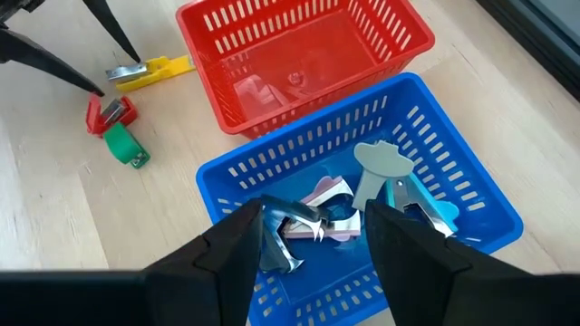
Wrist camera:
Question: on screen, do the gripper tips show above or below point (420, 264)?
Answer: above

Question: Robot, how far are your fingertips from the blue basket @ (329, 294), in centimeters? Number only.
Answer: 11.5

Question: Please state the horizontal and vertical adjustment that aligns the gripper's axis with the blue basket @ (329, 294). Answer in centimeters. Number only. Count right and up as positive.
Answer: [1.8, -9.8]

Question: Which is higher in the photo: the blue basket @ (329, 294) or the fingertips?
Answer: the fingertips

